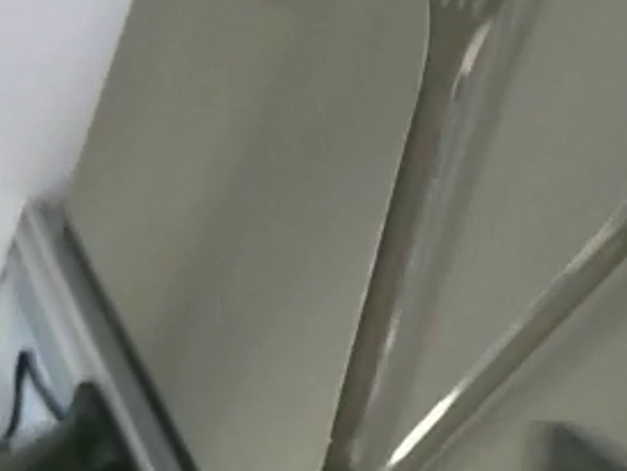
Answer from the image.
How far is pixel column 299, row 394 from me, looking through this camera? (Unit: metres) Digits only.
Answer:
0.43
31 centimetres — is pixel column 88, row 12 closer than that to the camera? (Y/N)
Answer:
N
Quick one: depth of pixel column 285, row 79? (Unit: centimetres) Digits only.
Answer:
47
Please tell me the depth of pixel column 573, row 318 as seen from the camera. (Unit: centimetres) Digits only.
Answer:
31
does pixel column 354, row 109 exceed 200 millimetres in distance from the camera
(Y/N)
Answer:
Y
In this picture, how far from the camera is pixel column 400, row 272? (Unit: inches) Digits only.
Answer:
15
